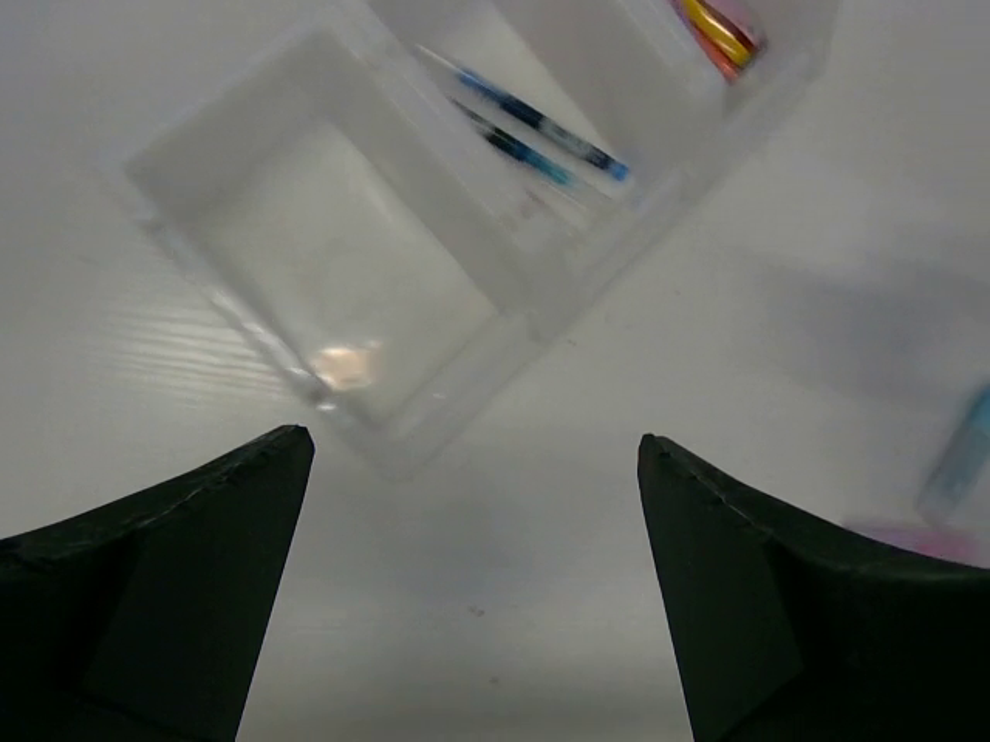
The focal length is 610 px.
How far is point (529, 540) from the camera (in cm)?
34.4
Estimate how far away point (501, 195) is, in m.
0.265
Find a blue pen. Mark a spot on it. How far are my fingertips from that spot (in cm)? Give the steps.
Where the fingertips would meet: at (470, 444), depth ~ 14.9 cm
Blue pen: at (472, 81), depth ~ 34.0 cm
Ahead = object depth - fingertip depth = 34.0 - 14.9 = 19.1 cm
Right of the fingertips ~ -0.7 cm
Down from the fingertips ~ -18.3 cm
Distance = sqrt(ahead**2 + right**2 + down**2) = sqrt(19.1**2 + (-0.7)**2 + (-18.3)**2) = 26.5 cm
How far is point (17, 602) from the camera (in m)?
0.060
